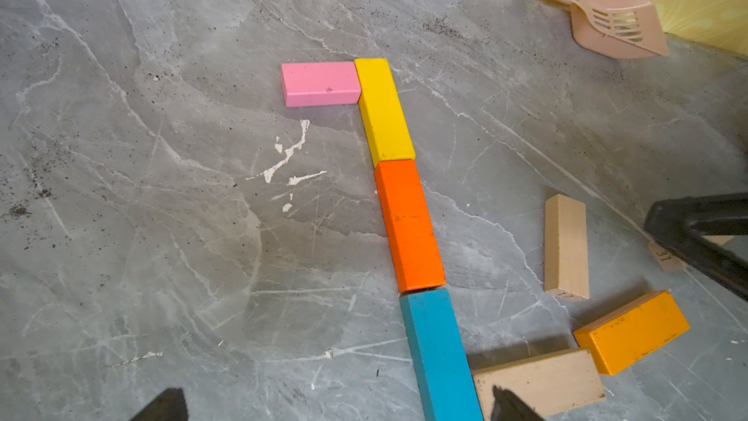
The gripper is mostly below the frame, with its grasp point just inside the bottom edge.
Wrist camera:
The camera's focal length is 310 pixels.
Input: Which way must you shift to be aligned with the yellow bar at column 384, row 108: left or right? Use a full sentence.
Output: Compared with the jaws, the yellow bar at column 384, row 108 is off to the right.
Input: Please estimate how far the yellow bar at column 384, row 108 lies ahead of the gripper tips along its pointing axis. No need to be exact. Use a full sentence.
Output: The axial distance from the jaws to the yellow bar at column 384, row 108 is 20 centimeters.
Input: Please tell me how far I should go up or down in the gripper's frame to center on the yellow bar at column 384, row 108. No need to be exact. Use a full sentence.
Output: The gripper's vertical error to the yellow bar at column 384, row 108, expressed in its own frame, is 6 centimeters up.
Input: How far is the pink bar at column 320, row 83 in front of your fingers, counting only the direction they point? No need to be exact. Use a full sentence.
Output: Along the tool axis, the pink bar at column 320, row 83 sits beyond the tool tip by 20 centimeters.
